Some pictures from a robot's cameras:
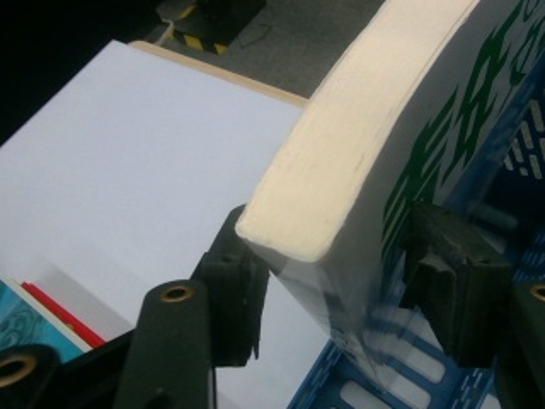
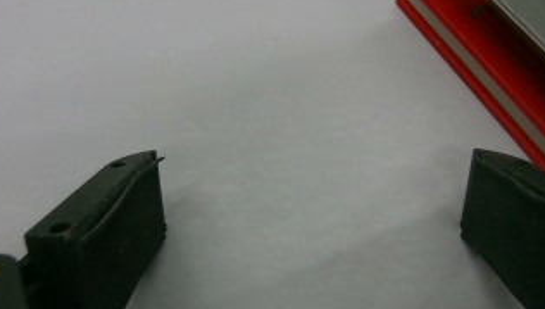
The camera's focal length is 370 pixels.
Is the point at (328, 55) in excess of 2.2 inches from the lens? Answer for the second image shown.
yes
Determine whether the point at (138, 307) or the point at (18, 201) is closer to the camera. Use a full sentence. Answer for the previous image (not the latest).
Of the point at (138, 307) and the point at (18, 201), the shallower in depth is the point at (138, 307).
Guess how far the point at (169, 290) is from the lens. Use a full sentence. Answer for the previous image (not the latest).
Along the camera's viewing axis, the point at (169, 290) is 2.8 inches out.
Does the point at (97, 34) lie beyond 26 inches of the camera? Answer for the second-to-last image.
yes
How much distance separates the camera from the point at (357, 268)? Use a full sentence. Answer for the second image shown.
Measured from the camera, the point at (357, 268) is 3.8 inches away.
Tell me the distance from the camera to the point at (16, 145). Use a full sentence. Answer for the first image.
From where the picture was taken, the point at (16, 145) is about 19.9 inches away.
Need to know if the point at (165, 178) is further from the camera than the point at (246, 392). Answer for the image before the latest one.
yes
